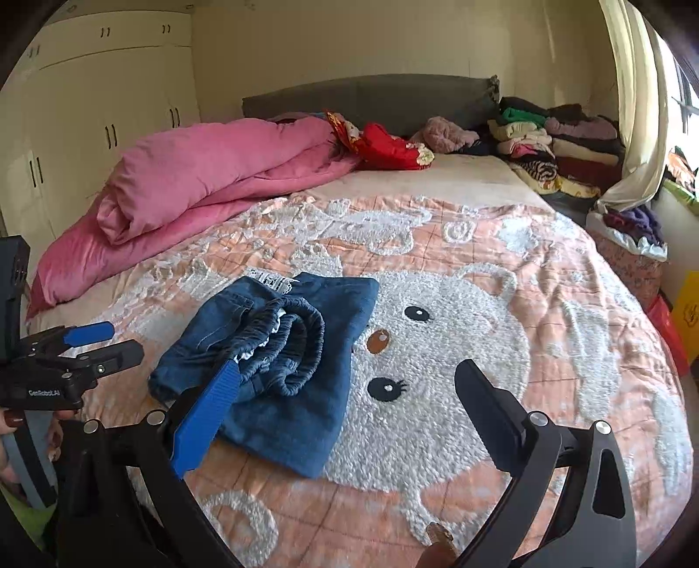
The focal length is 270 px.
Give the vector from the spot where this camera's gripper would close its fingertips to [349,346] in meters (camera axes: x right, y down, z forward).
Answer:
(0.001, 0.017, 0.111)

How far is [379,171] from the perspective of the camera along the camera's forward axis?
39.83 inches

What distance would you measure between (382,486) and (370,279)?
8.98 inches

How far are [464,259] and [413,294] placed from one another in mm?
128

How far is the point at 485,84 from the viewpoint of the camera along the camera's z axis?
137.7 centimetres

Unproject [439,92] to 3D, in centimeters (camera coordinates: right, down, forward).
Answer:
(67.7, -142.0, 149.0)

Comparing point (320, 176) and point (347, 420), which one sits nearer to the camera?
point (347, 420)

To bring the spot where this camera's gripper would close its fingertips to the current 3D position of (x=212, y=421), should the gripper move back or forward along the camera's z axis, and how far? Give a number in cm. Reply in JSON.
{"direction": "back", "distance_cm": 4.8}

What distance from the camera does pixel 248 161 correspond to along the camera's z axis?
2.119ft

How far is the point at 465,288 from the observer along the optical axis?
0.340 metres

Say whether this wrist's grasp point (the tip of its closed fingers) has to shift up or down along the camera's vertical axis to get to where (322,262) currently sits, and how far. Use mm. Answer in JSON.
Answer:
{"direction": "up", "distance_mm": 75}

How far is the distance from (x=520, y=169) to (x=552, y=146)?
303mm

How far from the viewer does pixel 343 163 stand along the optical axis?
98.6cm

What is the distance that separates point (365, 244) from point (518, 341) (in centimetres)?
28.9

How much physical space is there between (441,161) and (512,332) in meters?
1.143

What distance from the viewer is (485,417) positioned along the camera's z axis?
0.077 m

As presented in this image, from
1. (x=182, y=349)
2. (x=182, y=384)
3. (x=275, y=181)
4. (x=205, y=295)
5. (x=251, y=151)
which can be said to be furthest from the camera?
(x=275, y=181)

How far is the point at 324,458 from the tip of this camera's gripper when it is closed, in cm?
10.2

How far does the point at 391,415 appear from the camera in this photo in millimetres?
204

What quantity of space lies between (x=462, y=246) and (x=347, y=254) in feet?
0.657

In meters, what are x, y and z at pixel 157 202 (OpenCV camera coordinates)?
(-0.417, -0.186, 0.463)

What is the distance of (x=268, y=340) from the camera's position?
23.1cm

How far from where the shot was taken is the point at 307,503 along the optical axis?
0.502ft

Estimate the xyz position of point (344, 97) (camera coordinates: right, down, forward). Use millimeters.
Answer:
(-16, -1466, 1696)

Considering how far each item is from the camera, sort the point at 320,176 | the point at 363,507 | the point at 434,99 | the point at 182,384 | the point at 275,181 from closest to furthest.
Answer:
1. the point at 363,507
2. the point at 182,384
3. the point at 275,181
4. the point at 320,176
5. the point at 434,99

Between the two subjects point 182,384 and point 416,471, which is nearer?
point 416,471

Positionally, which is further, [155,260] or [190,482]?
[155,260]
